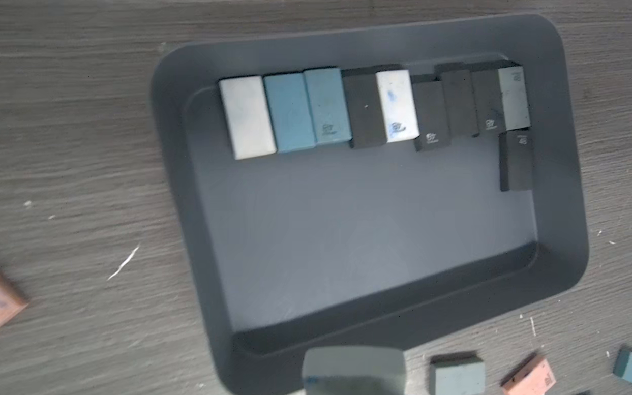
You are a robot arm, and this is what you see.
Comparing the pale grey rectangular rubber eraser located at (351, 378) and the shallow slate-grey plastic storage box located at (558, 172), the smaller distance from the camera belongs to the pale grey rectangular rubber eraser.
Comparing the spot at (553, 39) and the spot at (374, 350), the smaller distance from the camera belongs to the spot at (374, 350).
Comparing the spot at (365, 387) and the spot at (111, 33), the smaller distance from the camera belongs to the spot at (365, 387).
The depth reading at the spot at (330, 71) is 23.1 cm.
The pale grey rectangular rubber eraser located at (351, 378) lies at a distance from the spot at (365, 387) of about 0.4 cm.
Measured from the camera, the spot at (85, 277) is 21.2 cm away.
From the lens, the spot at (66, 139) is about 21.4 cm away.
